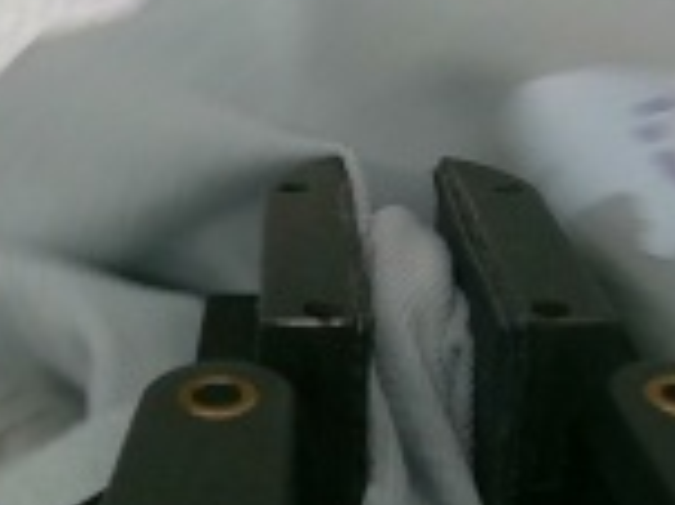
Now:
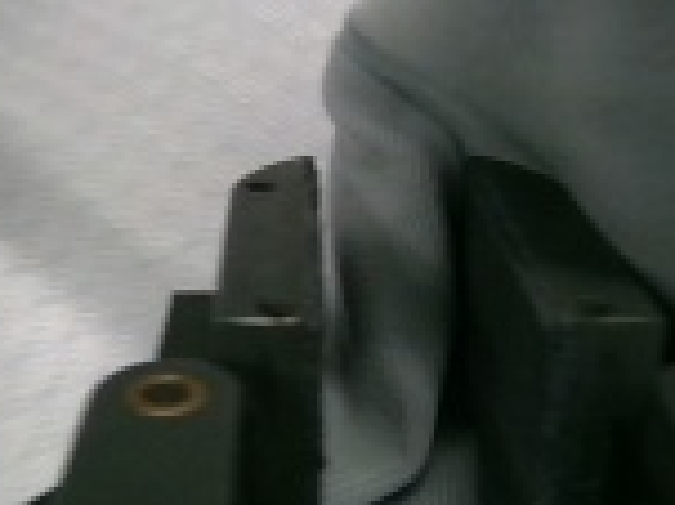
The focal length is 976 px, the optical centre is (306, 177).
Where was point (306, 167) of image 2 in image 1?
on the gripper
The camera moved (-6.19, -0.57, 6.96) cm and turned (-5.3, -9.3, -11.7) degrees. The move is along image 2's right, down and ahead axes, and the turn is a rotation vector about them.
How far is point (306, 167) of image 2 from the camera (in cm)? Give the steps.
Match in image 1: it moves with the camera, so can't triangulate
Depth: about 10.2 cm
